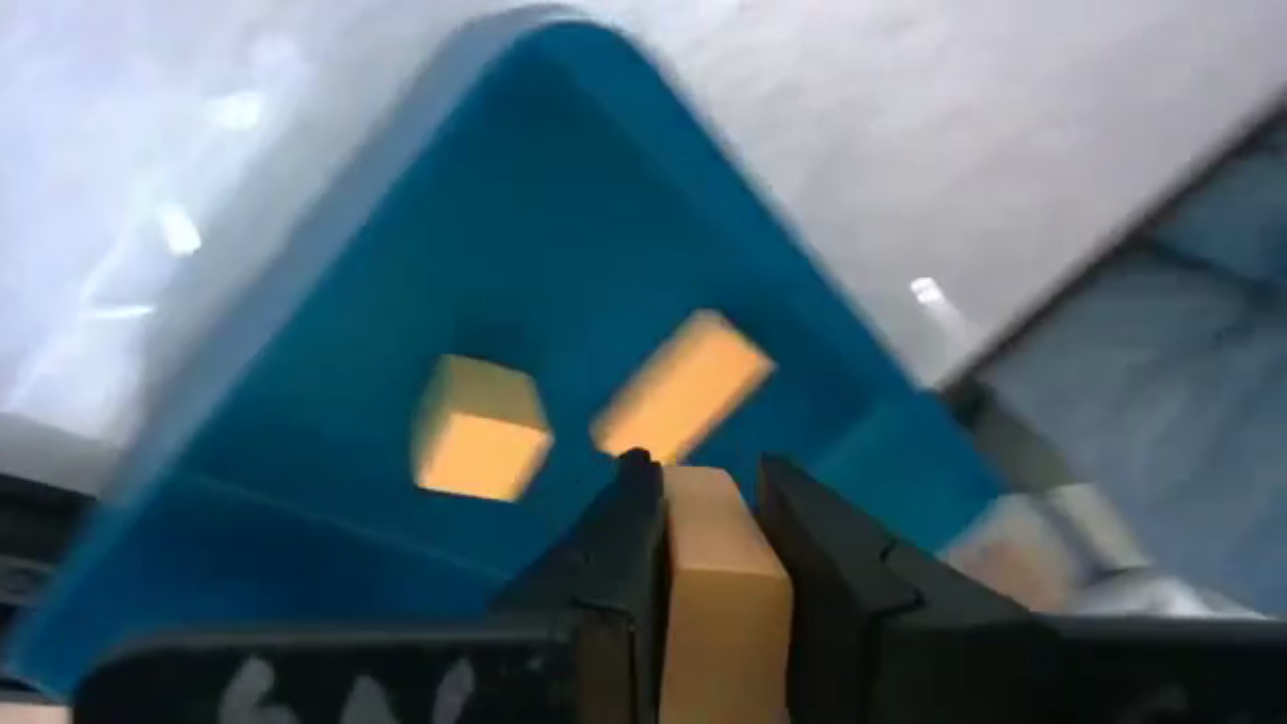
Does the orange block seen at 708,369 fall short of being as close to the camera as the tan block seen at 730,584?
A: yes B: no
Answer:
A
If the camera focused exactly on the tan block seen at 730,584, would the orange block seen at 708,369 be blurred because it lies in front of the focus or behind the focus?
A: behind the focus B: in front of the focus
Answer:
A
